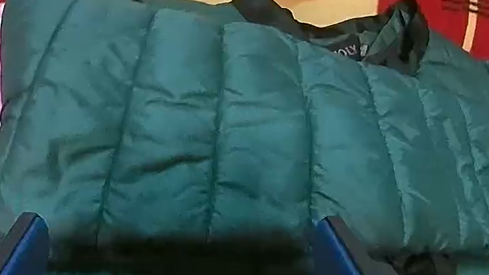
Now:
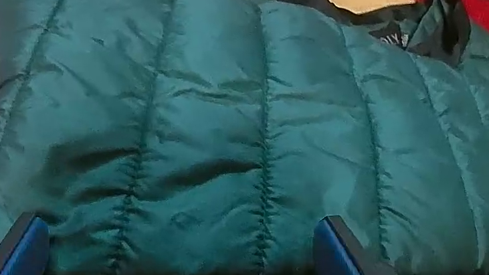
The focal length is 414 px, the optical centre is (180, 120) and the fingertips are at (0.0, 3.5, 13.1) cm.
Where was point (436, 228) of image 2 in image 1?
[364, 212]
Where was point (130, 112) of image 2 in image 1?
[111, 117]
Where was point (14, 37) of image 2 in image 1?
[20, 59]
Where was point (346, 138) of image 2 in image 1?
[286, 137]
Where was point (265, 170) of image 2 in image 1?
[214, 161]
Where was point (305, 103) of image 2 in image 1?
[254, 109]
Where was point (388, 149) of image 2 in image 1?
[324, 146]
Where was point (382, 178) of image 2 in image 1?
[316, 169]
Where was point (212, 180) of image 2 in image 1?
[171, 169]
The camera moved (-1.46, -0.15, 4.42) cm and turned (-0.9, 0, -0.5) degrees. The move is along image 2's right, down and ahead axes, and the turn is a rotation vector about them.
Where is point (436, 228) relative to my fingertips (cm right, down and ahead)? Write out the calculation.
Same point in image 1: (364, 212)
Lens distortion: too large to triangulate
Depth: about 13.6 cm
Right of the camera: about 10.1 cm
Down from the camera: about 4.2 cm
Offset = (right, down, depth) - fingertips = (10.1, 4.2, 13.6) - (0.0, 3.5, 13.1) = (10.1, 0.7, 0.5) cm
Would closing now pinch that exact spot? no
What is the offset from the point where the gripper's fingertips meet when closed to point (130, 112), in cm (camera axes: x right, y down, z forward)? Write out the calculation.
Same point in image 1: (111, 117)
Lens distortion: small
With the camera's turn undone = (111, 117) rotated by (0.9, 0, 0.5) degrees = (111, 110)
Shift in x = 111 - 130 = -19 px
Pixels from centre = 111 - 180 = -69 px
Depth = (focal length * move right - pixels from centre * move ahead) / shift = (414 * (-1.46) - (-69) * 4.42) / (-19) = (-604.44 - (-304.98)) / (-19) = -299.46 / (-19) = 15.8 cm
Right of the camera = (x - centre x) * depth / focal length = (130 - 180) * 15.8 / 414 = -1.9 cm
Down from the camera = (y - centre y) * depth / focal length = (112 - 120) * 15.8 / 414 = -0.3 cm
Offset = (right, down, depth) - fingertips = (-1.9, -0.3, 15.8) - (0.0, 3.5, 13.1) = (-1.9, -3.8, 2.7) cm
Would closing now pinch that exact spot? no
